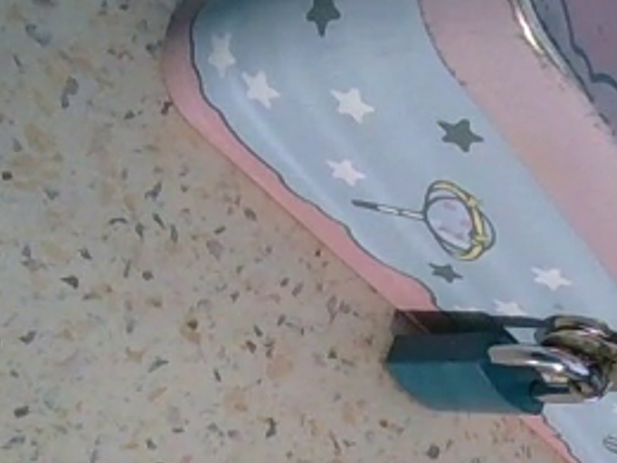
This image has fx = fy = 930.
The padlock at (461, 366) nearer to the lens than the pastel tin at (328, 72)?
No
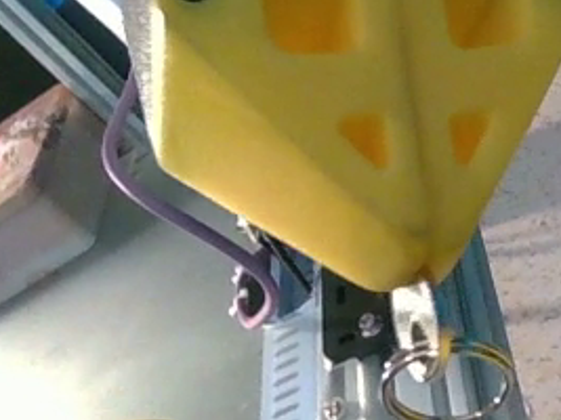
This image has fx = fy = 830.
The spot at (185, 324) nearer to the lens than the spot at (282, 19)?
No
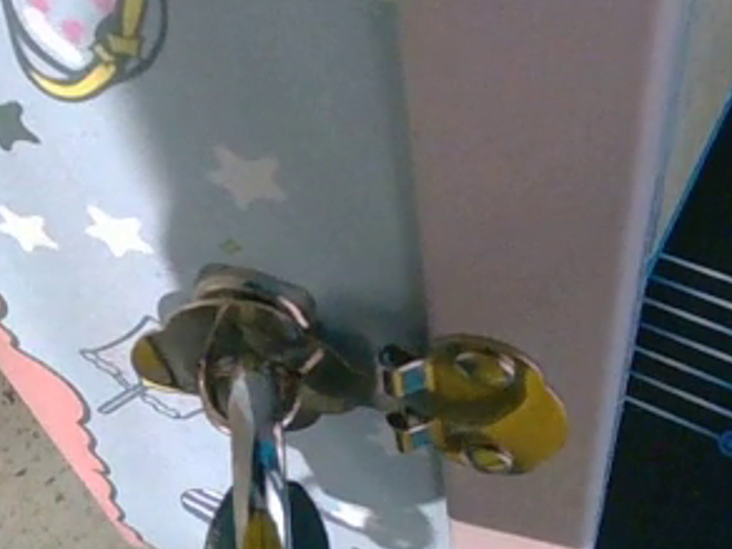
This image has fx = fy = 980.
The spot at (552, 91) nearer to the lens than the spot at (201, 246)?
Yes
